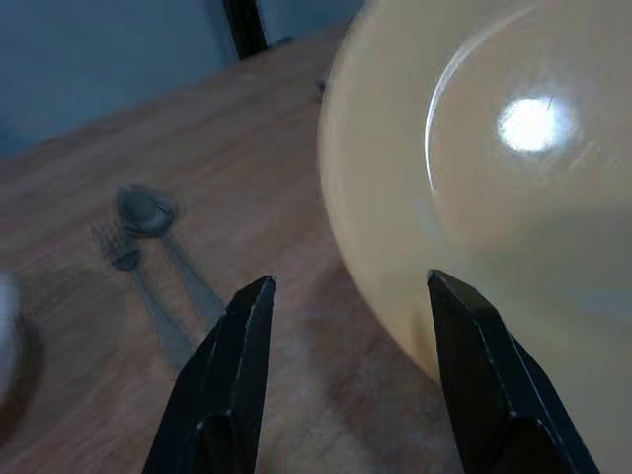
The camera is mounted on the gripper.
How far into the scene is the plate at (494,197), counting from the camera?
0.138 m
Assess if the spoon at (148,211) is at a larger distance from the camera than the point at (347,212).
yes
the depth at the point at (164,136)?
0.435 m
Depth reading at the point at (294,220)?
0.297 m
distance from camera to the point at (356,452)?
0.174 m
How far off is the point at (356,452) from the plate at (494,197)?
0.121 m
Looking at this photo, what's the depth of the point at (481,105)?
0.144 m
